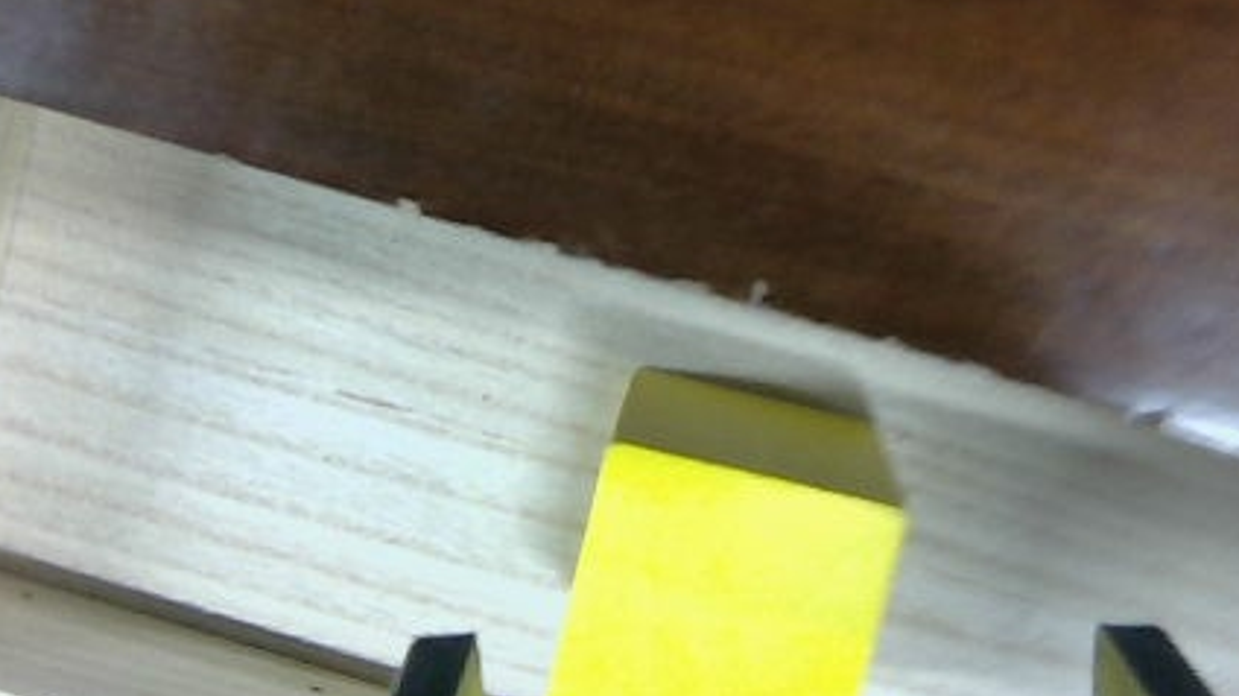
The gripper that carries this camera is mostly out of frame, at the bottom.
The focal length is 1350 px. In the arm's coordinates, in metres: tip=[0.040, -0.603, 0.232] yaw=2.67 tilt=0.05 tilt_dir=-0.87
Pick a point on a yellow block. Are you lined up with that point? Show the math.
Yellow block: pixel (726, 621)
Going straight down, the gripper lands at: (770, 529)
Offset right in the image ≈ -0.007 m
Offset up in the image ≈ -0.015 m
Image right, in the arm's axes = (cos(yaw), sin(yaw)) = (cos(2.67), sin(2.67)) = (-0.891, 0.454)
Image up, in the arm's axes = (-sin(yaw), cos(yaw)) = (-0.454, -0.891)
Move = offset right · image right + offset up · image up = -0.007 · (-0.891, 0.454) + (-0.015) · (-0.454, -0.891) = (0.013, 0.010) m
Goal = tip + move = (0.040, -0.603) + (0.013, 0.010) = (0.053, -0.593) m
Length of the move = √(0.013² + 0.010²) = 0.016 m
Lined up (within 0.02 m)? 0.016 < 0.02, so yes
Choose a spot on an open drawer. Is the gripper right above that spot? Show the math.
Open drawer: pixel (264, 402)
Going straight down, the gripper lands at: (770, 529)
Offset right in the image ≈ -0.098 m
Offset up in the image ≈ 0.010 m
Image right, in the arm's axes = (cos(yaw), sin(yaw)) = (cos(2.67), sin(2.67)) = (-0.891, 0.454)
Image up, in the arm's axes = (-sin(yaw), cos(yaw)) = (-0.454, -0.891)
Move = offset right · image right + offset up · image up = -0.098 · (-0.891, 0.454) + 0.010 · (-0.454, -0.891) = (0.083, -0.053) m
Goal = tip + move = (0.040, -0.603) + (0.083, -0.053) = (0.123, -0.656) m
Length of the move = √(0.083² + (-0.053)²) = 0.098 m
Lined up (within 0.02 m)? 0.098 ≥ 0.02, so no
